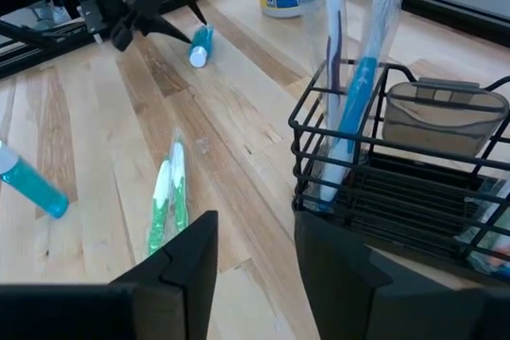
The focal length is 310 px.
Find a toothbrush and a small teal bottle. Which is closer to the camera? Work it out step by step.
Toothbrush: pixel (163, 179), depth: about 30.0 cm
Small teal bottle: pixel (4, 161), depth: about 25.4 cm
Depths: 25.4 < 30.0
Closer to the camera: small teal bottle
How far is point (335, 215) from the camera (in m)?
0.23
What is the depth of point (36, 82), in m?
0.53
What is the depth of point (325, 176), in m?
0.21
